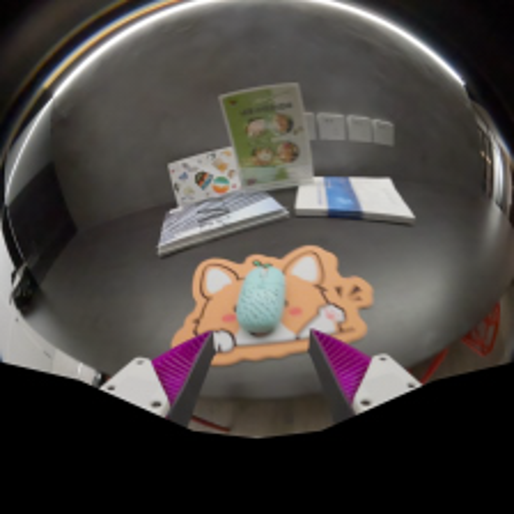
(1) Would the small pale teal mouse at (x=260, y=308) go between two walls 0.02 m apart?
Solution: no
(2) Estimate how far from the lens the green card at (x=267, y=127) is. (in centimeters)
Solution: 45.7
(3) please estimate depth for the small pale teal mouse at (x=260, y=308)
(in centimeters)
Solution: 22.6
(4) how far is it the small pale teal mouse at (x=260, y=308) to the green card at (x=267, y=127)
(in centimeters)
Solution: 46.7
